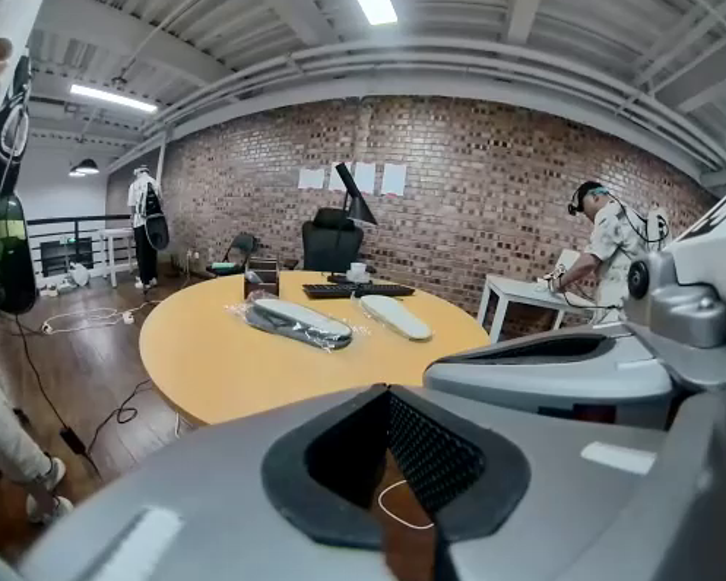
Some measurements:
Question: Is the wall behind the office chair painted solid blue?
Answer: No, the wall behind the chair is made of brick.

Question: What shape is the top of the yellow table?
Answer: The yellow table has a rounded top.

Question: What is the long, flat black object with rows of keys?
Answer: It is a computer keyboard.

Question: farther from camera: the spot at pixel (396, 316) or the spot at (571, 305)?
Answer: Of the spot at pixel (396, 316) and the spot at (571, 305), the camera is farther from the spot at (571, 305).

